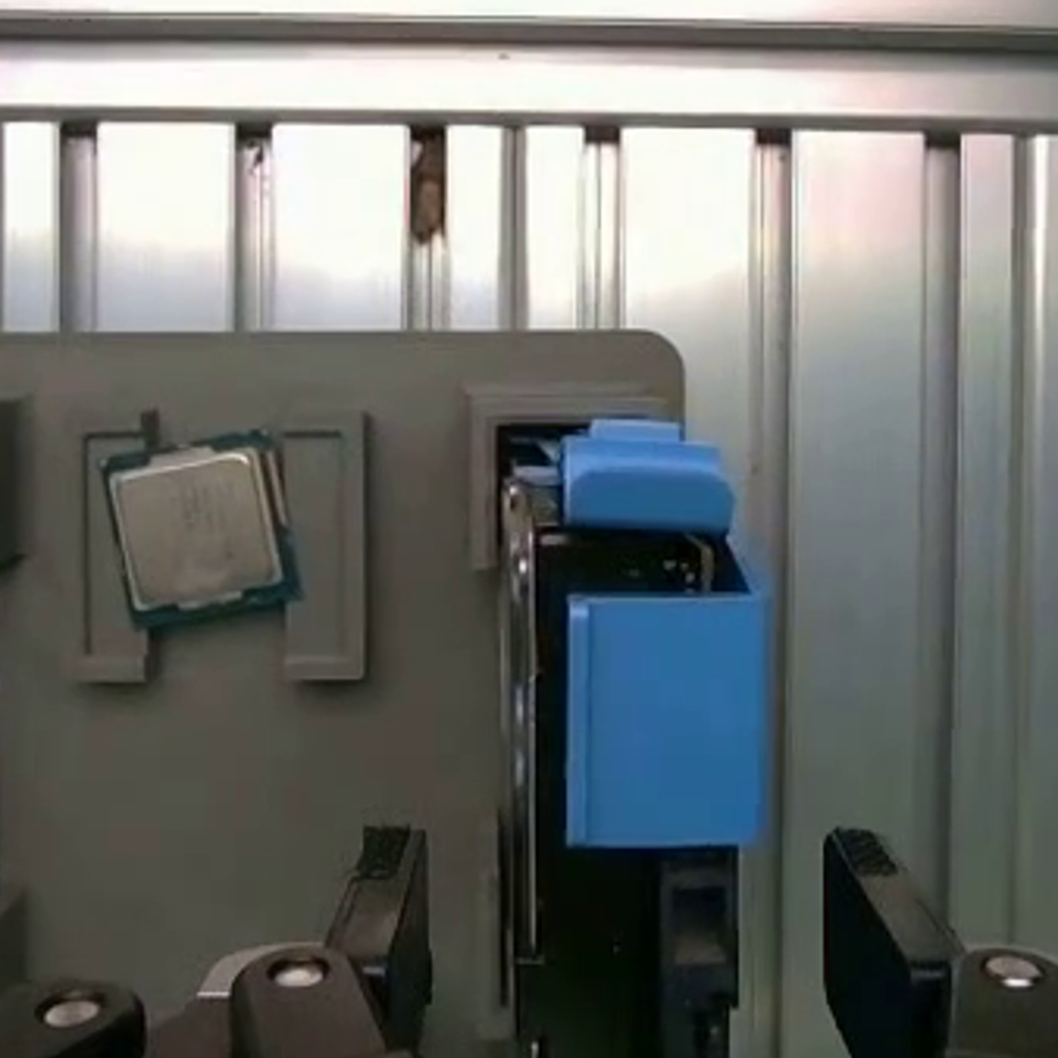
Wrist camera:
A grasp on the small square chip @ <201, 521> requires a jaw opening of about 36 millimeters.
